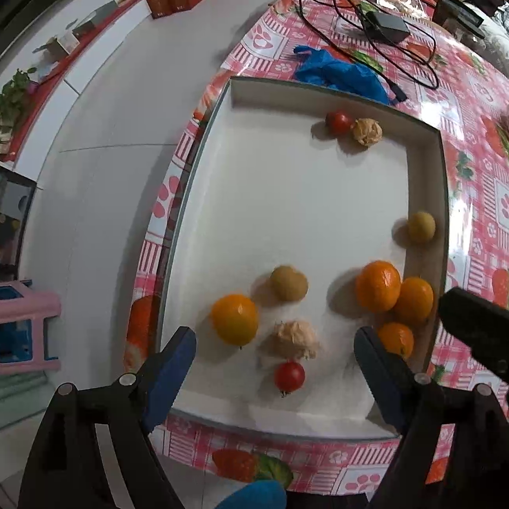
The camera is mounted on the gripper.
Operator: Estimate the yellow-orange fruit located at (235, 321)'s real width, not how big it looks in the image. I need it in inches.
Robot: ~1.4 inches
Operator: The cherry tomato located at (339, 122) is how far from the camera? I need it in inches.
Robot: ~7.2 inches
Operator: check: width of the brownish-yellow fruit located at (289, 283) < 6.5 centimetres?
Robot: yes
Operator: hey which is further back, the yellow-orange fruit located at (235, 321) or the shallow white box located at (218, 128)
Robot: the shallow white box
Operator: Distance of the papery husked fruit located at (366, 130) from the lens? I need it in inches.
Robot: ~7.0 inches
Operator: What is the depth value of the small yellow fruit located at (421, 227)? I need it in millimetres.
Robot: ~173 millimetres
